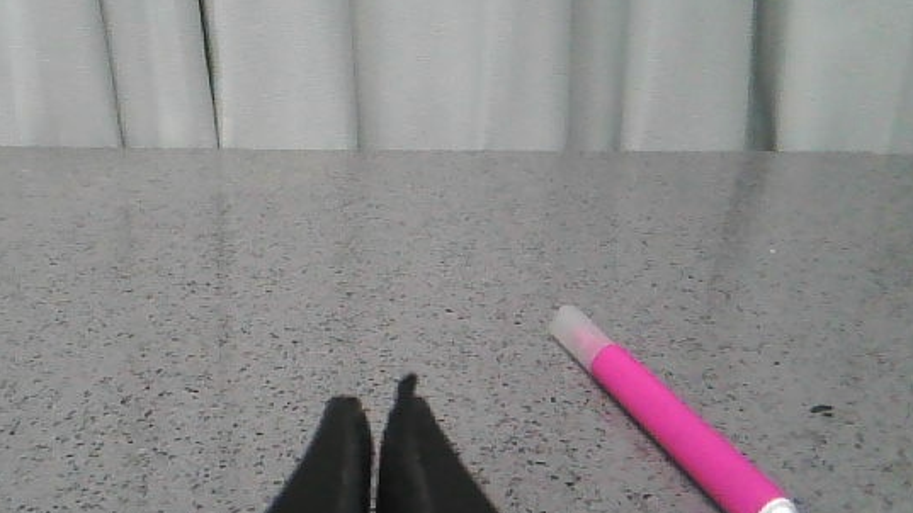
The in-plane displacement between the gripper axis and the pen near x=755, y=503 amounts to four inches right and three inches down.
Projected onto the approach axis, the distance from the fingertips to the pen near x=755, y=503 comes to four inches.
